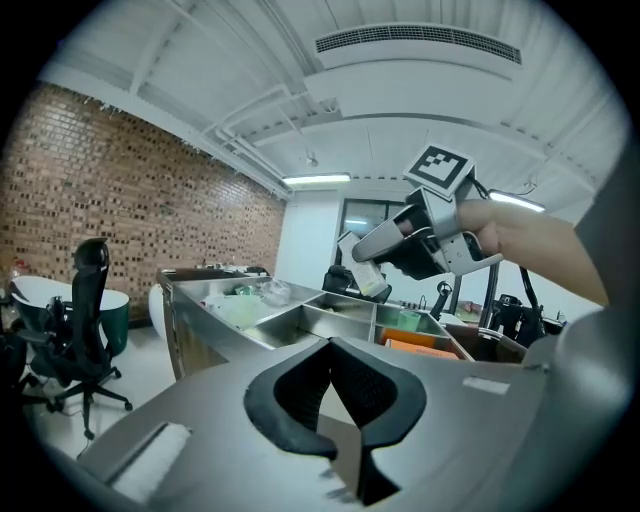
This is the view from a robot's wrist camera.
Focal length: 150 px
The package @ (369, 279) and the cart @ (301, 325): which is further from the camera? The cart is further away.
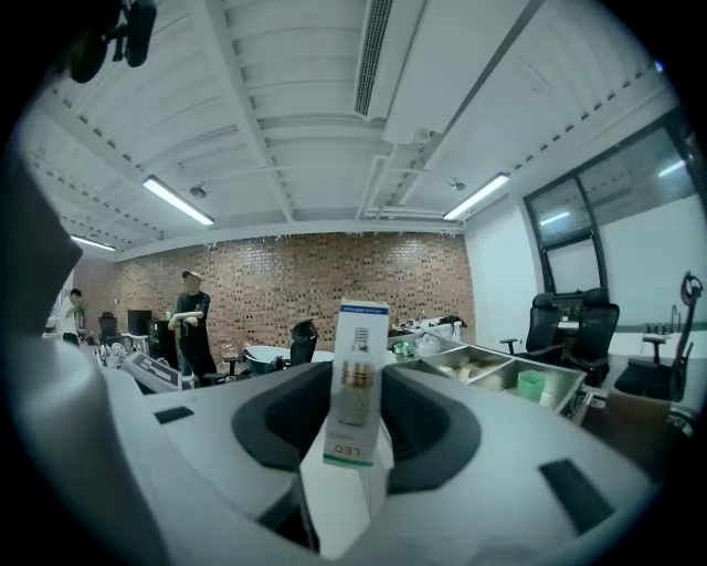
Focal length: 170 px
Point (432, 231) and point (286, 199): which is further from the camera? Point (432, 231) is further away.
